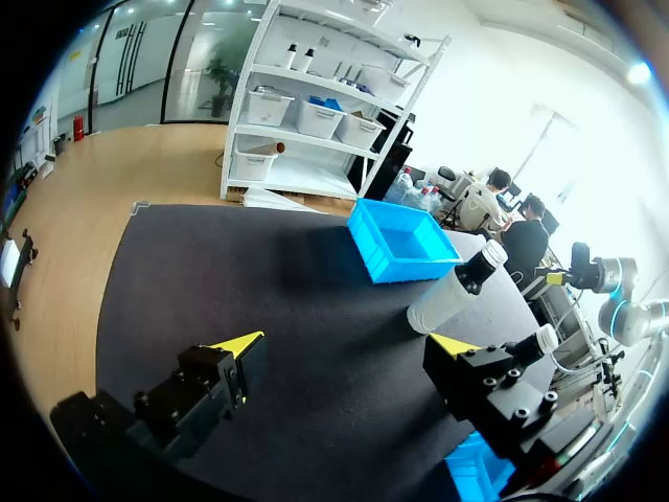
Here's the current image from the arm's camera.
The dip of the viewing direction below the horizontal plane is 41 degrees.
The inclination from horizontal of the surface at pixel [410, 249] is 2 degrees.
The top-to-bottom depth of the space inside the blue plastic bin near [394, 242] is 2.7 inches.
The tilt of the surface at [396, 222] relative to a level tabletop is 85 degrees.
